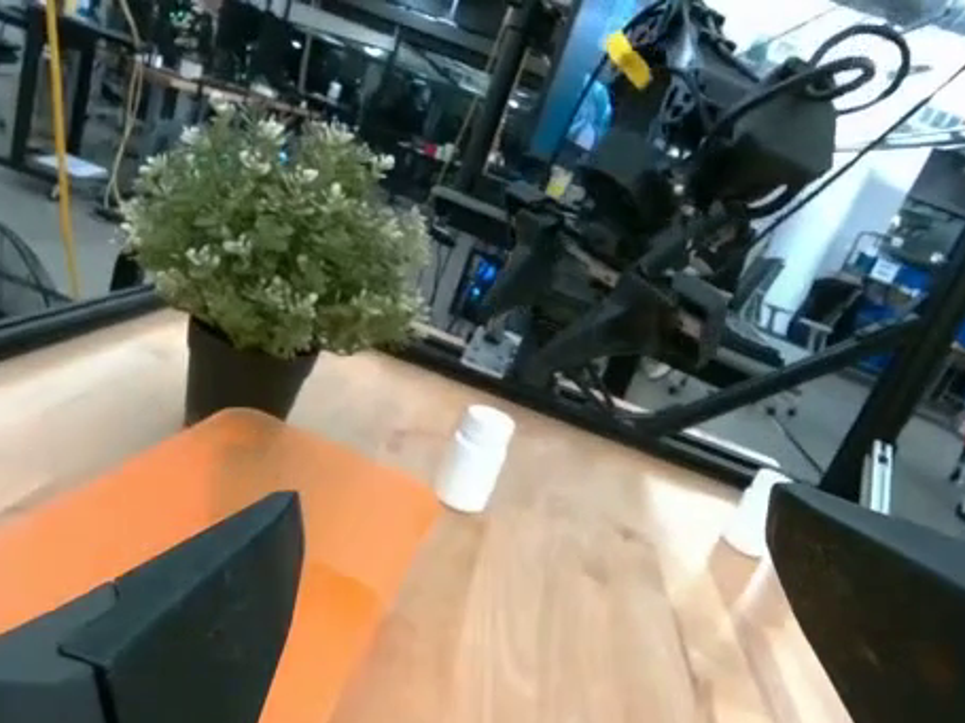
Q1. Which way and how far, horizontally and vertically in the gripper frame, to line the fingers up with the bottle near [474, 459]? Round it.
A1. You'd move 1cm left and 16cm down.

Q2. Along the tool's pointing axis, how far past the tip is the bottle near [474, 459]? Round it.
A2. 35cm along the approach axis.

